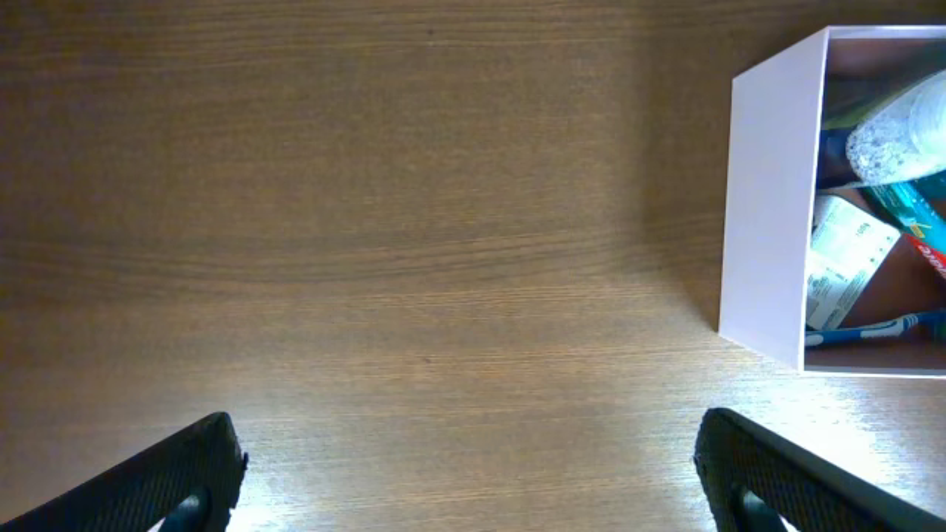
Operator: In the gripper's frame of reference, is the box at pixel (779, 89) up or down from the jaws' axis, and how much? Report lengths in metres. A rough figure will do. Tell me briefly.
Robot: Approximately 0.04 meters up.
Operator: Quick check: fingertips to the box, along the approach axis, how far? Report lengths in metres. A rough figure will do. Tell me briefly.
Robot: 0.24 meters forward.
Operator: What lateral offset separates the box from the gripper's fingertips? Report lengths in metres. A rough figure will do. Tell me briefly.
Robot: 0.19 meters right to line up with the box.
